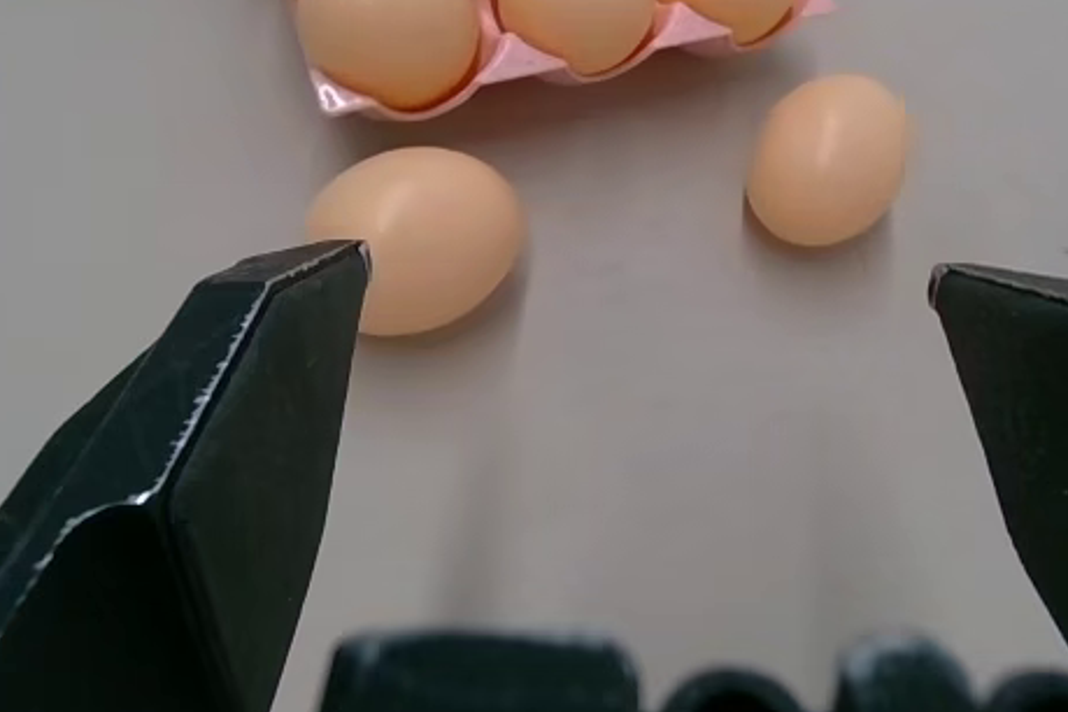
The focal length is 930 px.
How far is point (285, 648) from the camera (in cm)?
7.3
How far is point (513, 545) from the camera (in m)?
0.178
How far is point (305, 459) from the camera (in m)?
0.080
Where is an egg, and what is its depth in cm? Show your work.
Position in the image: (440, 215)
Edge pixels: (378, 154), (466, 313)
Size in pixels = √((466 - 378)² + (313 - 154)²) = 182 px
Actual size ≈ 3.7 cm
Distance from the camera = focal length · actual size / size in pixels = 930 · 3.7 / 182 = 18.9 cm
